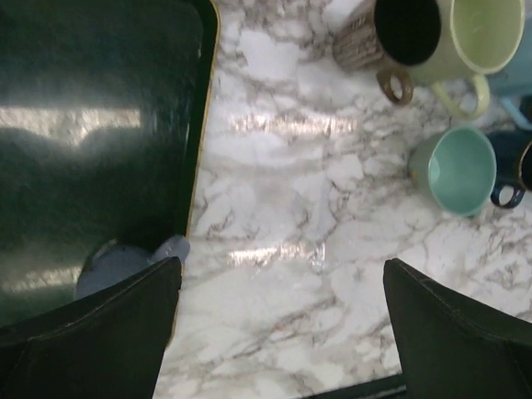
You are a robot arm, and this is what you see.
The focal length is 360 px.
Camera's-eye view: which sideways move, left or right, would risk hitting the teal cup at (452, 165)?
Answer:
right
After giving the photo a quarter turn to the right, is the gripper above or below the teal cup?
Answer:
above
